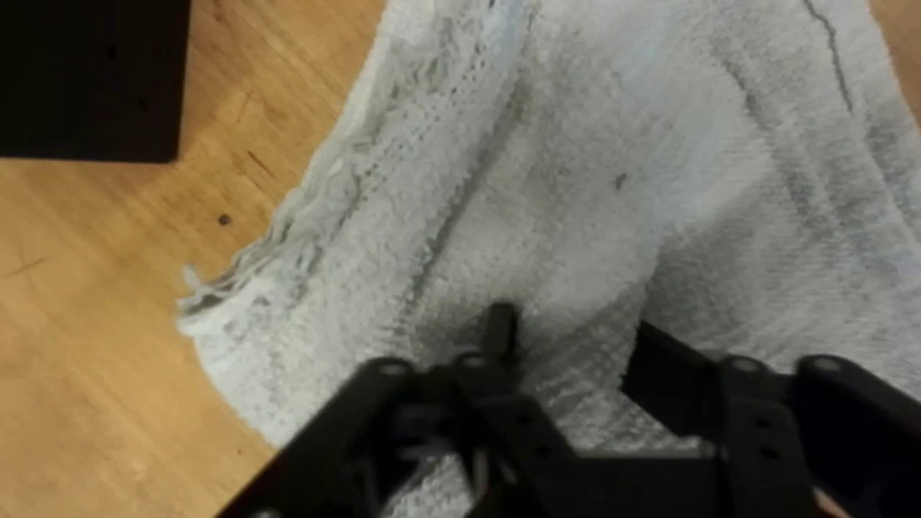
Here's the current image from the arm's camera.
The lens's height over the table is 0.174 m.
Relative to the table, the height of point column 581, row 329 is 0.028 m.
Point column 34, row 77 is 0.054 m above the table.
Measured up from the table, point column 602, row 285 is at 0.023 m.
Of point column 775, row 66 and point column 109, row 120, point column 109, row 120 is higher.
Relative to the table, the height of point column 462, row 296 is 0.018 m.
